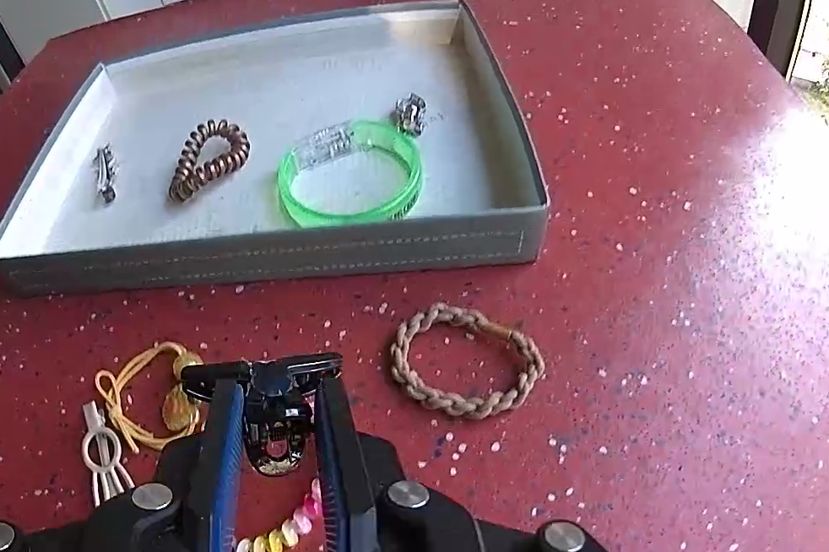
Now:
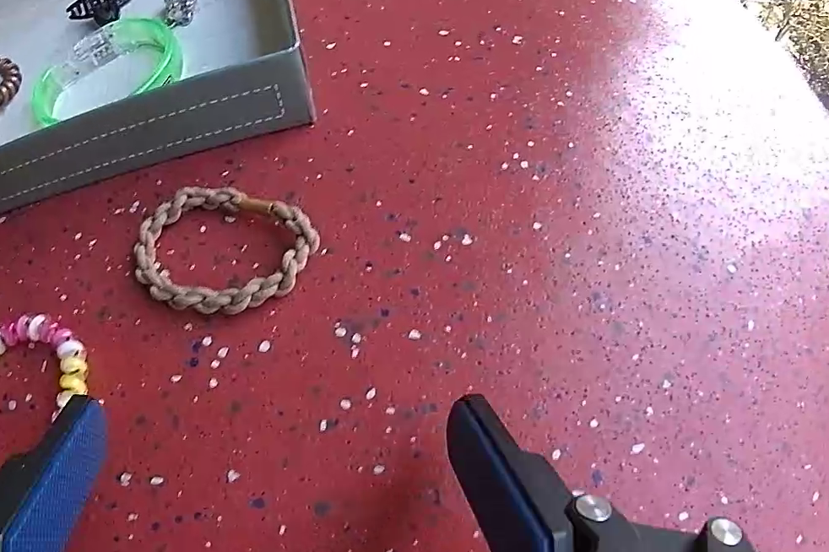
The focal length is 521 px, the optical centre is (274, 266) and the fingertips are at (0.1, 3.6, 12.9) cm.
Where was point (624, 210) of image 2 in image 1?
[750, 368]
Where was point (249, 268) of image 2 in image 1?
[486, 381]
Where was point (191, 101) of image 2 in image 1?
[453, 231]
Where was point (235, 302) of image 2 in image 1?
[479, 410]
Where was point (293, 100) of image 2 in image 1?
[530, 244]
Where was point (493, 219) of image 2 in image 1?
[662, 366]
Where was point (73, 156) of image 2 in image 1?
[335, 253]
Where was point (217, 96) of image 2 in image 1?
[475, 231]
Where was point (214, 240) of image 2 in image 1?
[457, 352]
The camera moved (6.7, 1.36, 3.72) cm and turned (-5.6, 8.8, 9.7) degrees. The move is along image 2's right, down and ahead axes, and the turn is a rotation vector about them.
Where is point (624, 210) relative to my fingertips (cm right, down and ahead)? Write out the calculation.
Match in image 1: (750, 368)
Lens distortion: too large to triangulate
Depth by eye ≈ 14.8 cm
Right of the camera ≈ 11.9 cm
Down from the camera ≈ -1.9 cm
Offset = (right, down, depth) - fingertips = (11.9, -1.9, 14.8) - (0.1, 3.6, 12.9) = (11.8, -5.5, 1.9) cm
Between the fingers? no
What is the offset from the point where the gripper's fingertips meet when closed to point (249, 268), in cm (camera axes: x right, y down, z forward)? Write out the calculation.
Match in image 1: (486, 381)
Lens distortion: too large to triangulate
Depth by eye ≈ 16.9 cm
Right of the camera = (x - centre x) * depth / focal length = (249 - 274) * 16.9 / 521 = -0.8 cm
Down from the camera = (y - centre y) * depth / focal length = (268 - 266) * 16.9 / 521 = 0.1 cm
Offset = (right, down, depth) - fingertips = (-0.8, 0.1, 16.9) - (0.1, 3.6, 12.9) = (-0.9, -3.5, 4.0) cm
Between the fingers? no
